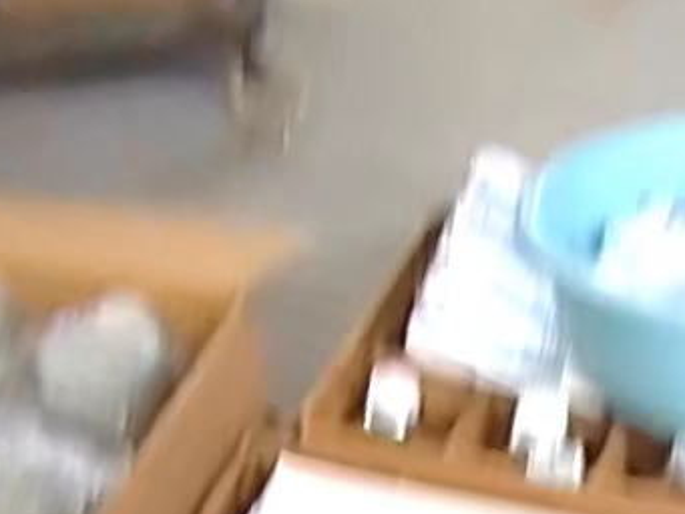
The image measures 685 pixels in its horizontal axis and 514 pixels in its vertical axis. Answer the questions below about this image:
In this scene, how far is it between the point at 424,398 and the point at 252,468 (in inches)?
5.76

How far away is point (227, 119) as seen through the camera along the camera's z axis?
80.88 inches

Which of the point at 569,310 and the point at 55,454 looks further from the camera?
the point at 569,310

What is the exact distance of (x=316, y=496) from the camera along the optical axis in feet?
2.82

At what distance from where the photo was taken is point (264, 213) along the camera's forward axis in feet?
6.93

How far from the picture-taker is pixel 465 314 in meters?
0.99

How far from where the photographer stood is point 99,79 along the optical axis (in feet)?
6.64

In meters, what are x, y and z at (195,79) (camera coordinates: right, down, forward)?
(-0.231, -0.279, 2.037)

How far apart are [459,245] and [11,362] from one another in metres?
0.38

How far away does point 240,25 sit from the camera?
2.01 meters

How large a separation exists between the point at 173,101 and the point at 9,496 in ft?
4.30

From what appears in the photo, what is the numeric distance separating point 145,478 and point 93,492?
3.8 cm

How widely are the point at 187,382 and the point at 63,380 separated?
95mm

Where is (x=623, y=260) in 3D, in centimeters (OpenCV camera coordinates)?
(21.0, 0.2, 93.4)

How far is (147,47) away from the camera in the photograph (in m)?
2.02

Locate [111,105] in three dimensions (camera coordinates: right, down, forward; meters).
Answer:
(-0.363, -0.237, 2.035)

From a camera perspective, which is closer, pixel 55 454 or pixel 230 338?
pixel 55 454

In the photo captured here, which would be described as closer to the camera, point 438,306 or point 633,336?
point 633,336

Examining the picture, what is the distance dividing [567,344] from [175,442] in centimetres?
31.5

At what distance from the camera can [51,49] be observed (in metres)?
2.00

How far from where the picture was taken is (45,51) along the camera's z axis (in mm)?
2002
